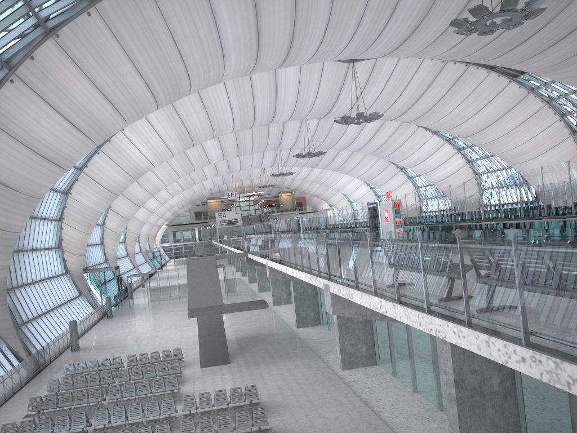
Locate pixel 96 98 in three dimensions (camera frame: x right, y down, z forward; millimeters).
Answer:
(-9373, -5723, 24340)

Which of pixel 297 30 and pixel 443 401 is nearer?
pixel 443 401

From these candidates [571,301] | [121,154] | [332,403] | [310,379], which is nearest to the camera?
[571,301]

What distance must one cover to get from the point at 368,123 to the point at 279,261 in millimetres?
47489

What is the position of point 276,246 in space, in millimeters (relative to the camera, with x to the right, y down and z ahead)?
(-442, 1099, 18212)

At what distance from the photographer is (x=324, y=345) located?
2620 cm

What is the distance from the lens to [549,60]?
33360 mm

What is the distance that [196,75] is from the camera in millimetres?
27360

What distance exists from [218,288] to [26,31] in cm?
1402

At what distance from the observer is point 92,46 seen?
2202 cm

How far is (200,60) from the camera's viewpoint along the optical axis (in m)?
26.1

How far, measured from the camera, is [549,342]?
4135mm

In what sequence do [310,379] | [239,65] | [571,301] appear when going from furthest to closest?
[239,65], [310,379], [571,301]

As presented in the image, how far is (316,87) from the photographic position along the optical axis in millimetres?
43290

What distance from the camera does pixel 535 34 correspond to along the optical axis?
30348 mm

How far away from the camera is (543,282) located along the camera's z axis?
163 inches

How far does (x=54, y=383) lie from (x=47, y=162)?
10979mm

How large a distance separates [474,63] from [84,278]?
129 feet

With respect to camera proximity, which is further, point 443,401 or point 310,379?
point 310,379

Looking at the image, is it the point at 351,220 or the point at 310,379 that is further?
the point at 351,220

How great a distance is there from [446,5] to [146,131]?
2455cm

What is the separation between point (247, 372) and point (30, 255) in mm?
20594

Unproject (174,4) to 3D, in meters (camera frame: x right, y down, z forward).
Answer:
(-5.08, -9.45, 22.27)
